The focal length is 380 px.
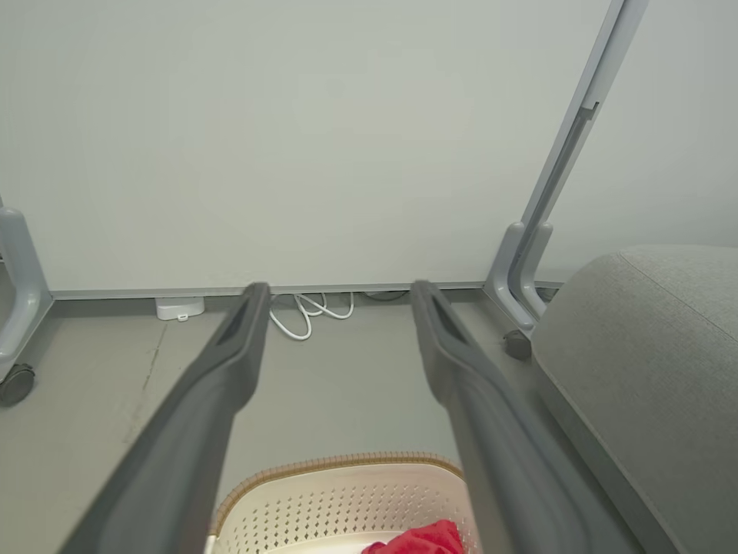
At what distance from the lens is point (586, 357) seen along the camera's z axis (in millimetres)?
567

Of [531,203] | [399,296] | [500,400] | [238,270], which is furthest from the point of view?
[399,296]

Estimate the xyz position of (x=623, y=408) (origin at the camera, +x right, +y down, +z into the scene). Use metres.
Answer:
(0.337, 0.173, 0.506)

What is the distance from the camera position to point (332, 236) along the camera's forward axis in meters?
0.743

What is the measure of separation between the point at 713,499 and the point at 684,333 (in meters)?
0.178

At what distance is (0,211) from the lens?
0.549 metres

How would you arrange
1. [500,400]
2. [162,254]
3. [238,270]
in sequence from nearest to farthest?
[500,400] → [162,254] → [238,270]

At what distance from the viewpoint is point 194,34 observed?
493mm

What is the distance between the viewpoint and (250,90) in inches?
21.83

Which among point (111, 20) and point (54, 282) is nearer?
point (111, 20)

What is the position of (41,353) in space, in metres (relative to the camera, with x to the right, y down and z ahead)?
(-0.581, 0.137, 0.629)

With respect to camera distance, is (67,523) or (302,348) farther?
(302,348)

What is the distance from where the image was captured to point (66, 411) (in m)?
0.557

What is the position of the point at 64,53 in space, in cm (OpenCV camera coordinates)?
(-41.2, -30.2, 46.3)

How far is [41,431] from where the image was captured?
52.4cm

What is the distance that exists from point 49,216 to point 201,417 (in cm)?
72.1

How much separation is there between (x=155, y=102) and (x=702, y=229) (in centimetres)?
131.1

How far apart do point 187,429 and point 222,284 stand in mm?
725

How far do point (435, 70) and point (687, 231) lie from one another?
2.832 feet

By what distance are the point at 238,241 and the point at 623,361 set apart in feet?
2.093

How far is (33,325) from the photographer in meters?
0.598

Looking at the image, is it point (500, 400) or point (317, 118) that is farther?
point (317, 118)

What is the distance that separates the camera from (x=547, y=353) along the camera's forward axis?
64.5cm
